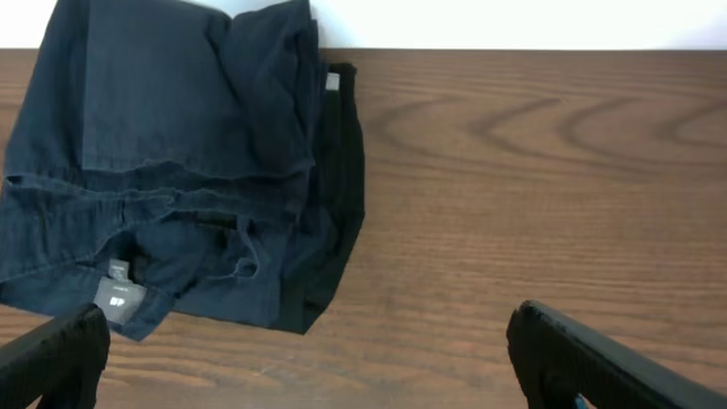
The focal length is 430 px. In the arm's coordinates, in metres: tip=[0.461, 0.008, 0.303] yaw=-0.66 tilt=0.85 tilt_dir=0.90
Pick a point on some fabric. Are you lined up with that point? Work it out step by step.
Fabric: pixel (184, 165)
Where the gripper would land, going straight down: (302, 344)
Error right in the image ~ -0.089 m
Error up in the image ~ 0.122 m
Image right, in the arm's axes = (cos(yaw), sin(yaw)) = (cos(-0.66), sin(-0.66)) = (0.790, -0.613)
Image up, in the arm's axes = (-sin(yaw), cos(yaw)) = (0.613, 0.790)
Move = error right * image right + error up * image up = -0.089 * (0.790, -0.613) + 0.122 * (0.613, 0.790) = (0.004, 0.151) m
Goal = tip + move = (0.461, 0.008) + (0.004, 0.151) = (0.465, 0.159) m
Length of the move = sqrt(0.004**2 + 0.151**2) = 0.151 m
Lined up (within 0.02 m)? 0.151 >= 0.02, so no
